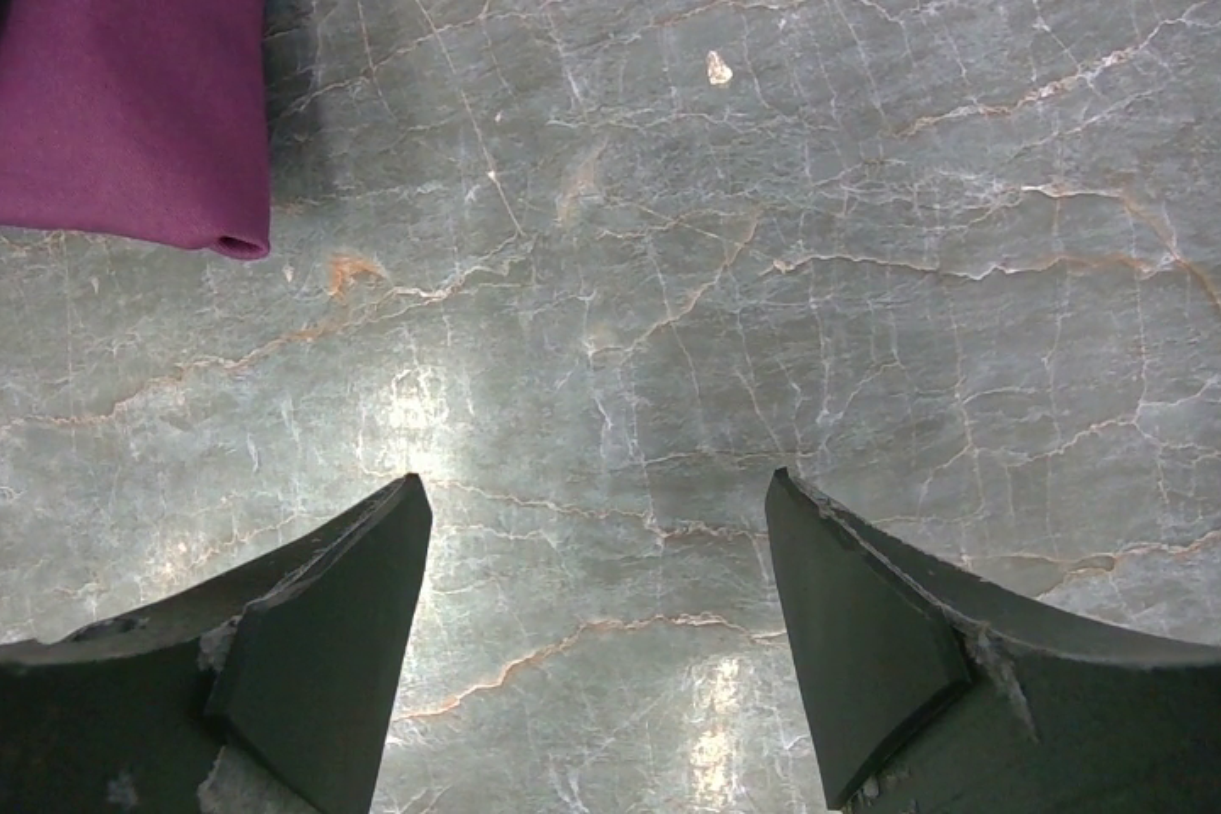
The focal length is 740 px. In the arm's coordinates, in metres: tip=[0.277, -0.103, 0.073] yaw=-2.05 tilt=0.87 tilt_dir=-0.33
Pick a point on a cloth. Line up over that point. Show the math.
Cloth: at (80, 105)
Going straight down, the gripper lands at: (636, 459)
Offset right in the image ≈ -0.114 m
Offset up in the image ≈ 0.084 m
Image right, in the arm's axes = (cos(yaw), sin(yaw)) = (cos(-2.05), sin(-2.05)) = (-0.461, -0.887)
Image up, in the arm's axes = (-sin(yaw), cos(yaw)) = (0.887, -0.461)
Move = offset right × image right + offset up × image up = -0.114 × (-0.461, -0.887) + 0.084 × (0.887, -0.461) = (0.127, 0.062) m
Goal = tip + move = (0.277, -0.103) + (0.127, 0.062) = (0.404, -0.041) m
Distance to move = √(0.127² + 0.062²) = 0.141 m
Lined up to begin with (within 0.02 m)? 0.141 ≥ 0.02, so no
